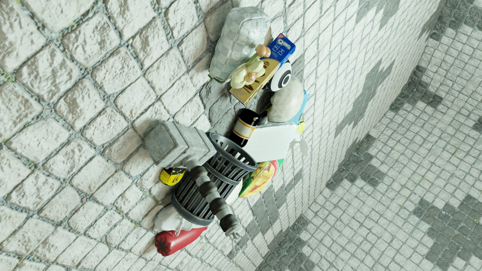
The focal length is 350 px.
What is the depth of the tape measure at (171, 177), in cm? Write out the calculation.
Edges: (159, 176), (182, 176)
Actual size across the line of sight ≈ 6.2 cm
Size in pixels = 182 - 159 = 23 px
Depth = focal length * actual size / size in pixels = 350 * 6.2 / 23 = 94.3 cm
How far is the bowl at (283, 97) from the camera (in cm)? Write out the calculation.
Edges: (267, 119), (303, 87)
Actual size across the line of sight ≈ 15.8 cm
Size in pixels = sqrt((303 - 267)^2 + (119 - 87)^2) = 48 px
Depth = focal length * actual size / size in pixels = 350 * 15.8 / 48 = 115.2 cm
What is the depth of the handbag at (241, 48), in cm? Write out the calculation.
Edges: (253, 6), (225, 82)
Actual size across the line of sight ≈ 18.0 cm
Size in pixels = sqrt((253 - 225)^2 + (82 - 6)^2) = 81 px
Depth = focal length * actual size / size in pixels = 350 * 18.0 / 81 = 77.8 cm
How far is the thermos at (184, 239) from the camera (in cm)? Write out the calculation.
Edges: (158, 252), (206, 226)
Actual size across the line of sight ≈ 18.6 cm
Size in pixels = sqrt((206 - 158)^2 + (252 - 226)^2) = 55 px
Depth = focal length * actual size / size in pixels = 350 * 18.6 / 55 = 118.4 cm
